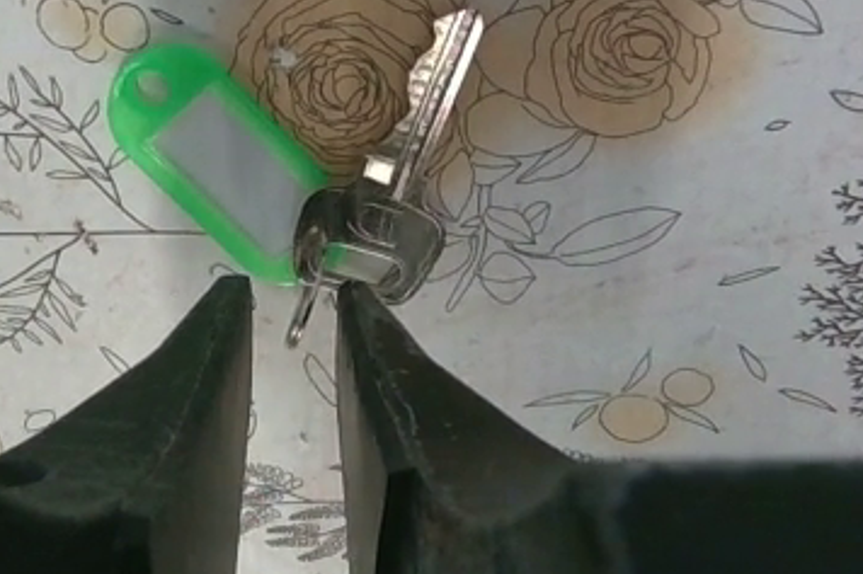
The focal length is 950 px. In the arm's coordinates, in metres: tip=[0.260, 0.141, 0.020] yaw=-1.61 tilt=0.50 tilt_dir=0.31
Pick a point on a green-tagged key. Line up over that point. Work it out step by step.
Green-tagged key: at (425, 122)
Going straight down, the gripper lands at: (306, 267)
Gap right in the image ≈ 0.018 m
Gap up in the image ≈ 0.026 m
Image right, in the arm's axes = (cos(yaw), sin(yaw)) = (cos(-1.61), sin(-1.61)) = (-0.039, -0.999)
Image up, in the arm's axes = (-sin(yaw), cos(yaw)) = (0.999, -0.039)
Move = gap right × image right + gap up × image up = 0.018 × (-0.039, -0.999) + 0.026 × (0.999, -0.039) = (0.025, -0.019) m
Goal = tip + move = (0.260, 0.141) + (0.025, -0.019) = (0.285, 0.122) m
Length of the move = √(0.025² + (-0.019)²) = 0.031 m
Lined up to begin with (within 0.02 m)? 0.031 ≥ 0.02, so no
